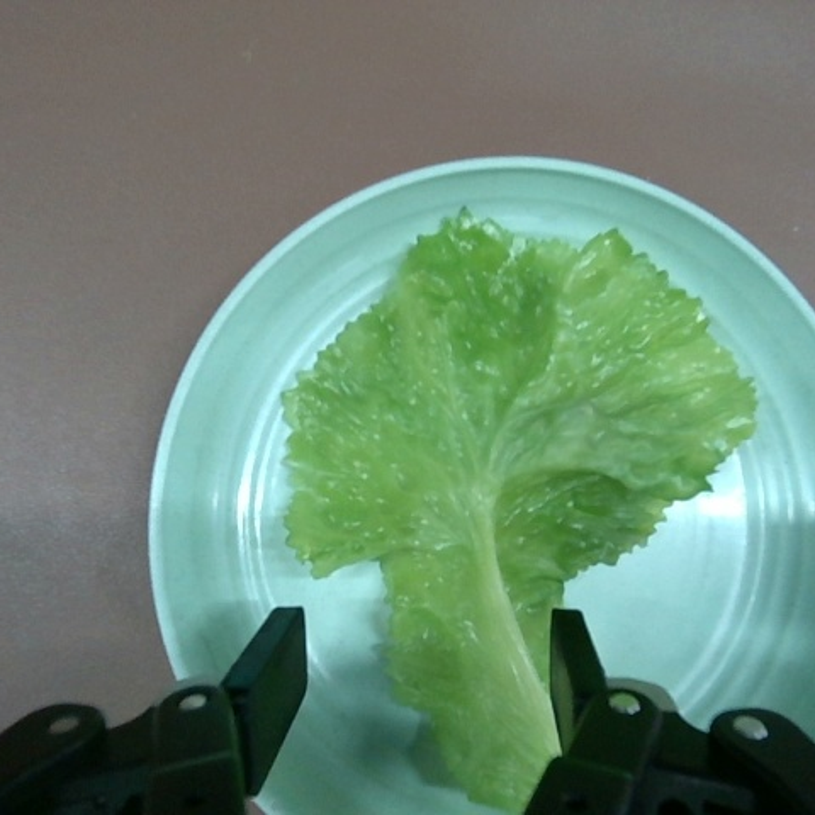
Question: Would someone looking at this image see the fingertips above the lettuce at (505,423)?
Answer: no

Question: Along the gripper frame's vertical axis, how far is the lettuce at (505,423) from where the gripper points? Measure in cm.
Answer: up 5.8 centimeters

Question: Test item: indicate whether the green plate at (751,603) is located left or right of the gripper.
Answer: right

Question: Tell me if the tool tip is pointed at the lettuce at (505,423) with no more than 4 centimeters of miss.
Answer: no

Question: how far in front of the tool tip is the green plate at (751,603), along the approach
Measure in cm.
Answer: 3.2 centimeters

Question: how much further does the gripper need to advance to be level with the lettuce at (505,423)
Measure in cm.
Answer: 1.9 centimeters

